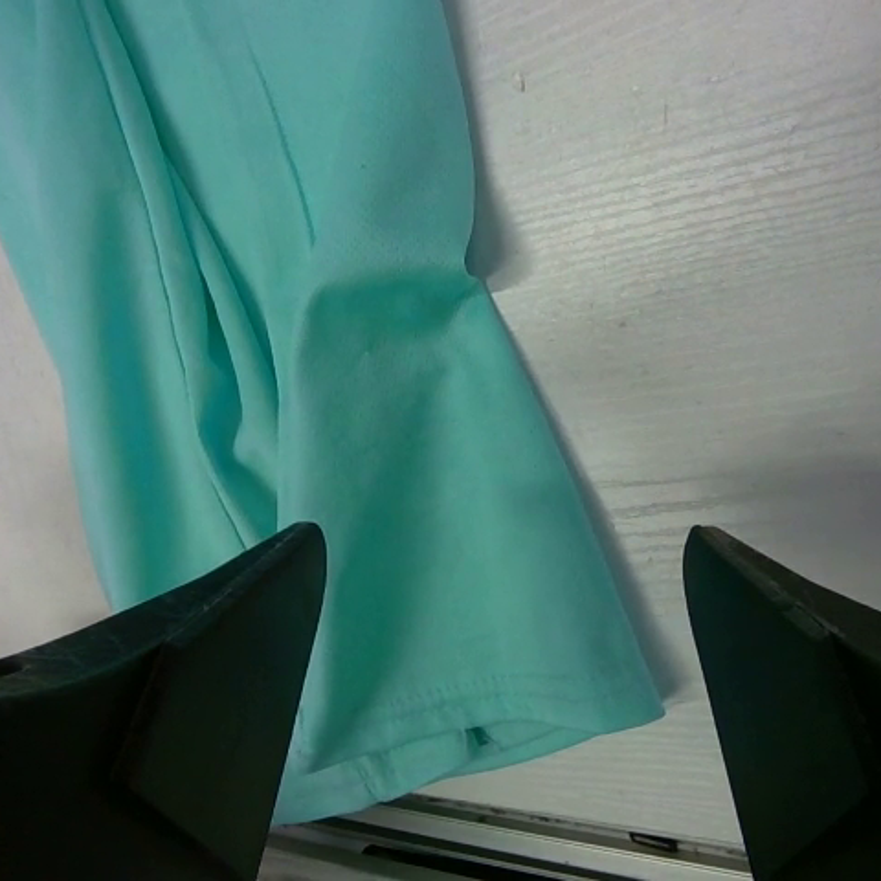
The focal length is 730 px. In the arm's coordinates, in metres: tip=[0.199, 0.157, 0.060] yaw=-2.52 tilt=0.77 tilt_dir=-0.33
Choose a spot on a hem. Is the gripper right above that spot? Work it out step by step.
Hem: at (454, 678)
Spot straight below the gripper: (599, 456)
Error right in the image ≈ -0.034 m
Error up in the image ≈ -0.069 m
Image right, in the arm's axes = (cos(yaw), sin(yaw)) = (cos(-2.52), sin(-2.52)) = (-0.813, -0.582)
Image up, in the arm's axes = (-sin(yaw), cos(yaw)) = (0.582, -0.813)
Move = error right * image right + error up * image up = -0.034 * (-0.813, -0.582) + (-0.069) * (0.582, -0.813) = (-0.013, 0.076) m
Goal = tip + move = (0.199, 0.157) + (-0.013, 0.076) = (0.186, 0.233) m
Length of the move = sqrt((-0.013)^2 + 0.076^2) = 0.077 m
Lined up (within 0.02 m)? 0.077 >= 0.02, so no
